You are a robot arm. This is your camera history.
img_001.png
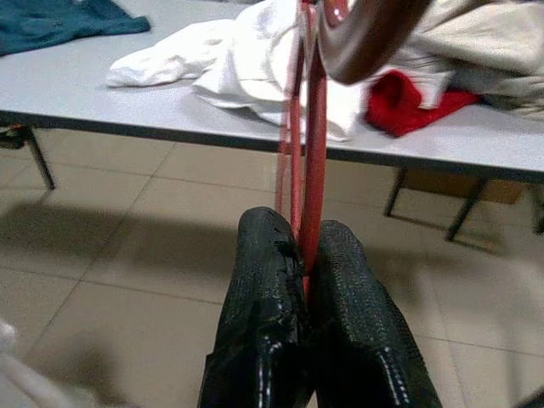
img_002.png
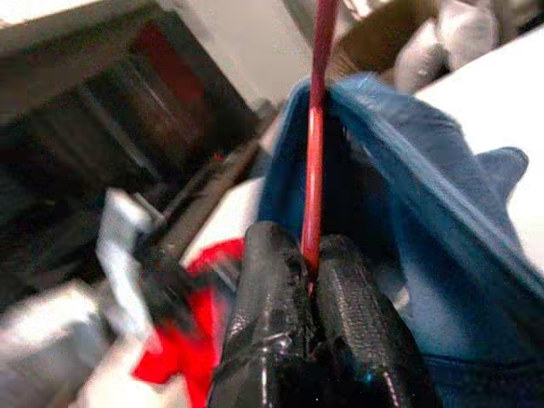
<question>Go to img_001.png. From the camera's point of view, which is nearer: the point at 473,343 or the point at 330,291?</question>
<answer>The point at 330,291</answer>
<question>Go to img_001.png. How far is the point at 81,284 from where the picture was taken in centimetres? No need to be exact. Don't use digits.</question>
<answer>One hundred one centimetres</answer>
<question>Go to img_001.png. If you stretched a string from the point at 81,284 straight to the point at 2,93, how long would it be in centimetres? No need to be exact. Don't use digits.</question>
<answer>Seventy-five centimetres</answer>
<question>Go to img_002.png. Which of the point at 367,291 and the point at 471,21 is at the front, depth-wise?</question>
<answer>The point at 367,291</answer>
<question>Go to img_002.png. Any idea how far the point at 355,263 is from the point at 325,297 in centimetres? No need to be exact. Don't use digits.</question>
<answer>One centimetre</answer>
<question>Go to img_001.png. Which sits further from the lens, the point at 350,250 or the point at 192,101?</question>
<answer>The point at 192,101</answer>
